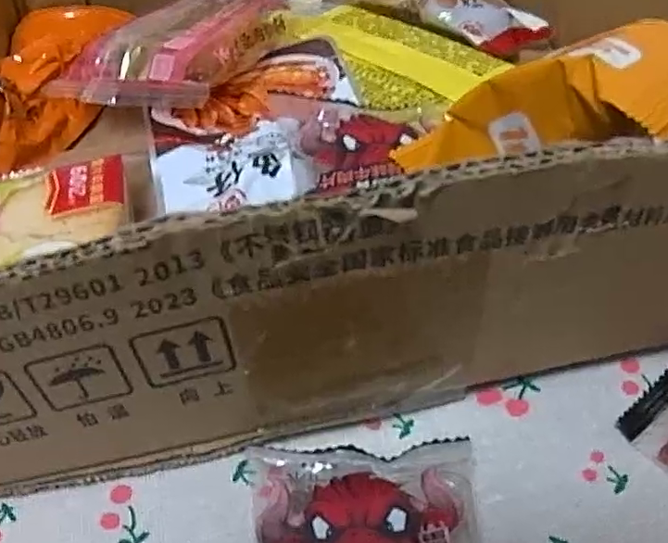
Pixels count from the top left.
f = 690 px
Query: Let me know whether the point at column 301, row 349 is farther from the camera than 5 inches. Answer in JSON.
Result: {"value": true}
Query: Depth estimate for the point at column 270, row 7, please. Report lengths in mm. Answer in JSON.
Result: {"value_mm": 257}
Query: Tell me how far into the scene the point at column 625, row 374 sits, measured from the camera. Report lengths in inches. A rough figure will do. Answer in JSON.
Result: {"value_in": 7}
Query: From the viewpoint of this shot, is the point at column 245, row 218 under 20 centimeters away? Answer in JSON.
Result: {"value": true}
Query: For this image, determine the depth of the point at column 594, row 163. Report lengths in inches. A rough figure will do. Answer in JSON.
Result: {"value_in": 5}
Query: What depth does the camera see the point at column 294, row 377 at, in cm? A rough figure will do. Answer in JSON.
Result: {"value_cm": 16}
